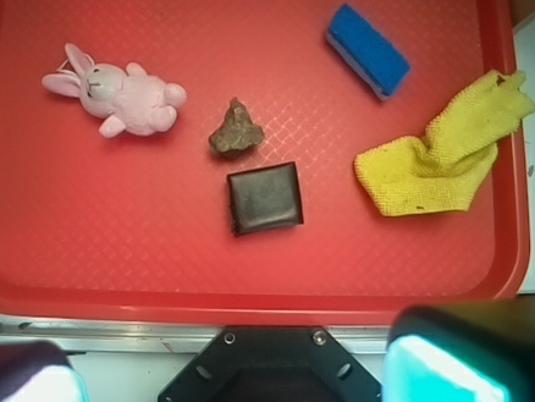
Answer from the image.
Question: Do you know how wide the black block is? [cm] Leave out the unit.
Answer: 4.6

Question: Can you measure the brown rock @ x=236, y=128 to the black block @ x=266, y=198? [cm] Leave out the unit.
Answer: 5.2

